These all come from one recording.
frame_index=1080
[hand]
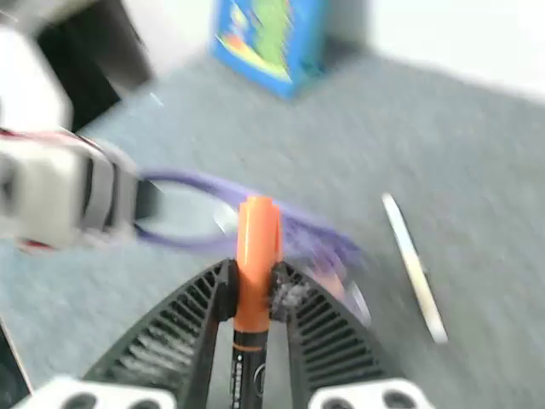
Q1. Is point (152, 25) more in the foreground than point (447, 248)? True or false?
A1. False

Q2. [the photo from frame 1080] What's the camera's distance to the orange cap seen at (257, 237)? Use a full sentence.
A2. The orange cap seen at (257, 237) sits 13.0 cm from the camera.

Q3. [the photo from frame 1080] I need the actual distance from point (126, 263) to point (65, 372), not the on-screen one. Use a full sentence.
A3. The actual distance between point (126, 263) and point (65, 372) is close to 12.2 cm.

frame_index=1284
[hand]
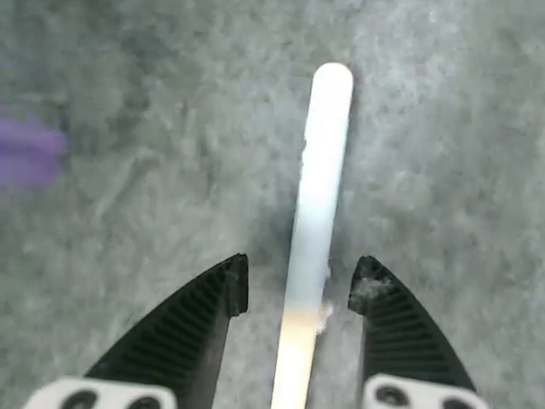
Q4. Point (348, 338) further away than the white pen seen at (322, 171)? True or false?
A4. True

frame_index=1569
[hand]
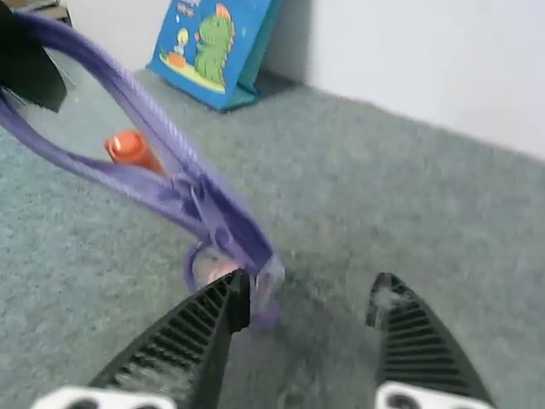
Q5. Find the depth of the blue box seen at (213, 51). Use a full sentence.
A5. Measured from the camera, the blue box seen at (213, 51) is 52.6 cm away.

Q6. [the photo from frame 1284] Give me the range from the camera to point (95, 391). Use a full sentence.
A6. Relative to the camera, point (95, 391) sits at a depth of 7.1 cm.

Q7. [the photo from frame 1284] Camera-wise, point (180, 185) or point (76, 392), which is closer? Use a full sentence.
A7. Between point (180, 185) and point (76, 392), the one that comes first in depth is point (76, 392).

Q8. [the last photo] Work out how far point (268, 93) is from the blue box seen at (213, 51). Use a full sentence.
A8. The vector from point (268, 93) to the blue box seen at (213, 51) has a length of 9.5 cm.

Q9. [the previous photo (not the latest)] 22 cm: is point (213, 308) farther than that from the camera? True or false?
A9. False

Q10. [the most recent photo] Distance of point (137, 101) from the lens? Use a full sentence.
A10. Point (137, 101) has a depth from the camera of 14.2 cm.

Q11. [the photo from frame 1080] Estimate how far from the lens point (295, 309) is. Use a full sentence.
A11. Point (295, 309) sits 10.9 cm from the camera.

